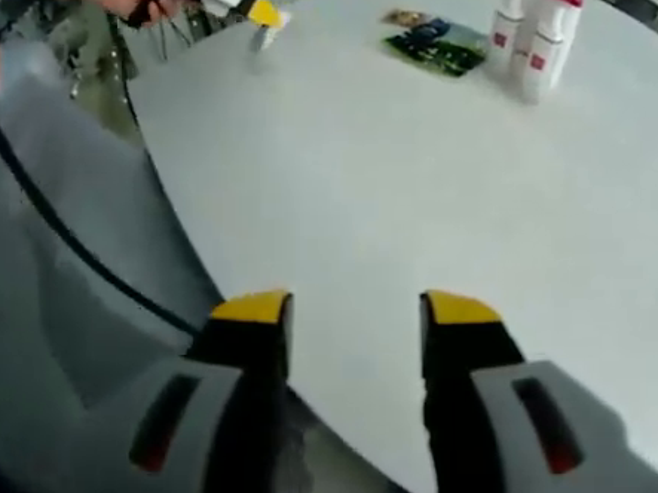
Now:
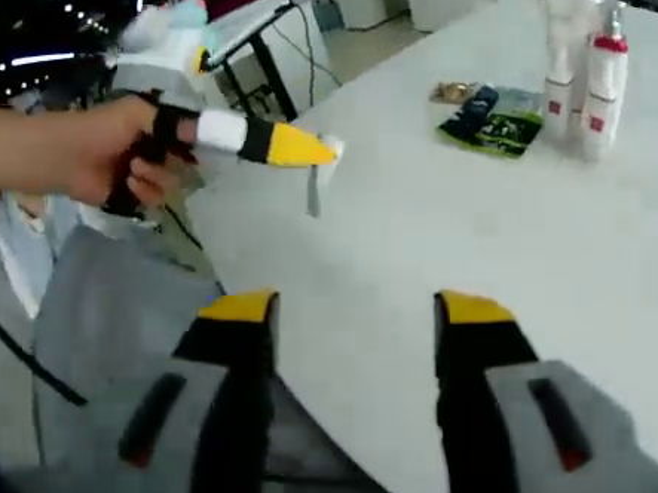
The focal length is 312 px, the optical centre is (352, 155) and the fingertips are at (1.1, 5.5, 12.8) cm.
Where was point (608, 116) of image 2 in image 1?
[550, 58]
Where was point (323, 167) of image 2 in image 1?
[270, 29]
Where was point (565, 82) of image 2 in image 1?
[514, 18]
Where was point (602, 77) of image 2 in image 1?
[551, 21]
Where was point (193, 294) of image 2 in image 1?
[126, 165]
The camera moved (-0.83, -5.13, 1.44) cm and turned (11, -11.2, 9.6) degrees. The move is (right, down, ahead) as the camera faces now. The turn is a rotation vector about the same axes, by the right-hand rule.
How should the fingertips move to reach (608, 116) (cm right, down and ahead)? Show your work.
Match in image 1: (550, 58)
Lens distortion: too large to triangulate
Depth by eye ≈ 22.1 cm
Right of the camera ≈ 24.4 cm
Down from the camera ≈ -3.7 cm
From the fingertips = (right, down, depth) - fingertips = (24.4, -3.7, 22.1) - (1.1, 5.5, 12.8) = (23.3, -9.2, 9.3) cm
If I closed now, would that point be between the fingertips? no
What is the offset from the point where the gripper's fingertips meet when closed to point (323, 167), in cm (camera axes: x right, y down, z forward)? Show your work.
Match in image 1: (270, 29)
Lens distortion: too large to triangulate
Depth by eye ≈ 22.5 cm
Right of the camera = (x - centre x) × depth / focal length = (323 - 352) × 22.5 / 312 = -2.1 cm
Down from the camera = (y - centre y) × depth / focal length = (167 - 155) × 22.5 / 312 = 0.9 cm
From the fingertips = (right, down, depth) - fingertips = (-2.1, 0.9, 22.5) - (1.1, 5.5, 12.8) = (-3.2, -4.6, 9.7) cm
If I closed now, would that point be between the fingertips? no
